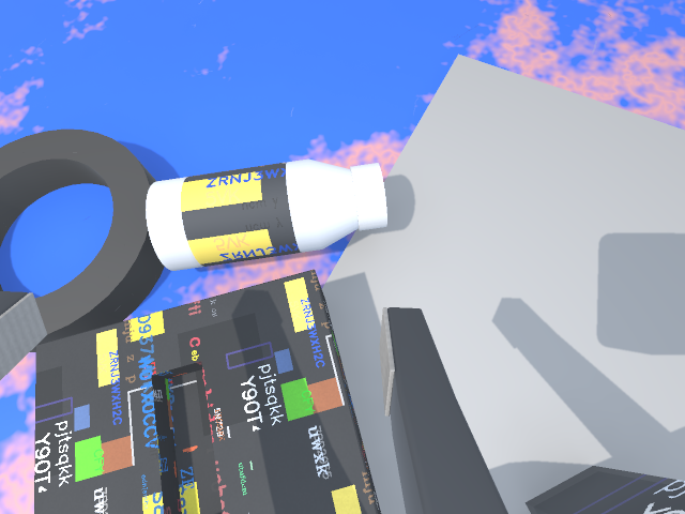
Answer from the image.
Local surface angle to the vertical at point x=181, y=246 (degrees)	34°
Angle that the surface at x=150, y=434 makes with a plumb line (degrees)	89°
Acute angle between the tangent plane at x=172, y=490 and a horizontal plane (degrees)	90°
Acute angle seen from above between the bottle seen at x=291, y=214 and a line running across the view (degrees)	7°
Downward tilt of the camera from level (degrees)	68°
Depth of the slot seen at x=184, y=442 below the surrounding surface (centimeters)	1.3 cm
